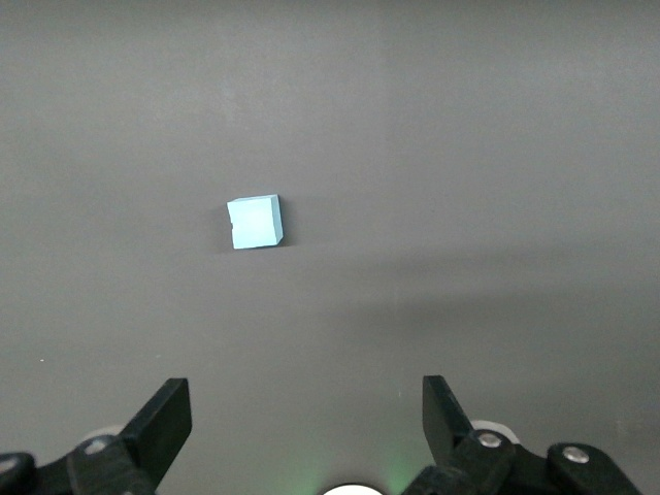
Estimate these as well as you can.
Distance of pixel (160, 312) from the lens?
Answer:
24.1 in
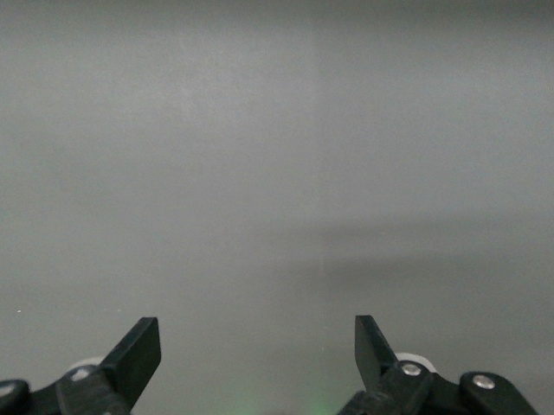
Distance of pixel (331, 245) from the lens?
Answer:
23.4 in
